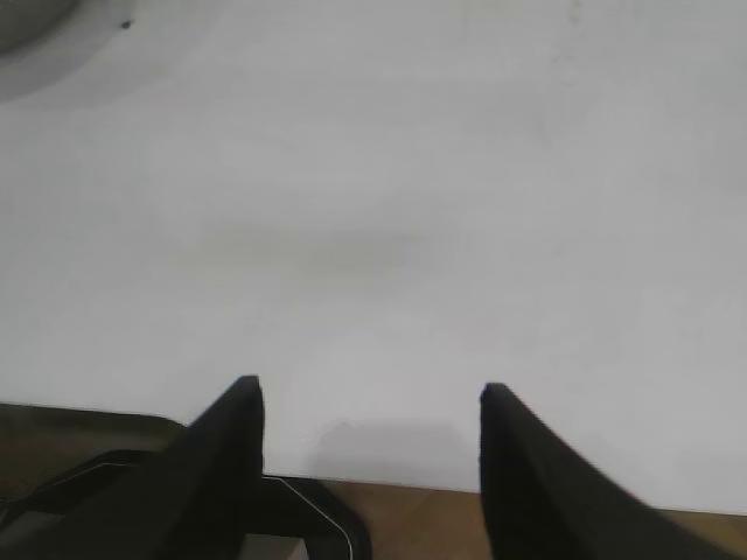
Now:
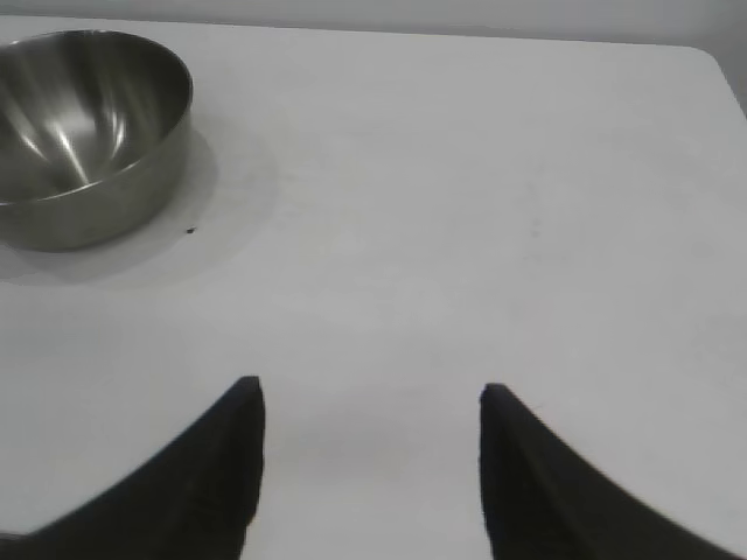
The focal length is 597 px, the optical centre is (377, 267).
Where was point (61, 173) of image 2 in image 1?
out of view
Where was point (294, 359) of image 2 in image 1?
[265, 201]
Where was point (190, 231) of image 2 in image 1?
[126, 26]
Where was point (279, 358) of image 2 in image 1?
[247, 200]
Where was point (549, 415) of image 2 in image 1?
[559, 261]
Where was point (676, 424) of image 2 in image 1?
[705, 266]
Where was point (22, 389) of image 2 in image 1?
out of view
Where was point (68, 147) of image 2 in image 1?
out of view
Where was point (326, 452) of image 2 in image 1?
[307, 309]
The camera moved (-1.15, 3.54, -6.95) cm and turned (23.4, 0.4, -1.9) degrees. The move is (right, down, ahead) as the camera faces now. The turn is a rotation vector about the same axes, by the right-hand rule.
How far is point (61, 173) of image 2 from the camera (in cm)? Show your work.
Same point in image 1: out of view, so can't triangulate
Estimated depth ≈ 50.0 cm
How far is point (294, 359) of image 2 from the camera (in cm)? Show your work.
Same point in image 1: (265, 201)
Lens distortion: small
With the camera's turn undone = (265, 201) rotated by (-23.4, -0.4, 1.9) degrees = (254, 447)
Parallax in y = 447 − 359 = 88 px
Pixels from centre = 447 − 267 = 180 px
Depth = (focal length × move down − pixels from centre × move ahead) ÷ parallax = (597 × 3.54 − 180 × (-6.95)) ÷ 88 = (2113.38 − (-1251)) ÷ 88 = 3364.38 ÷ 88 = 38.2 cm
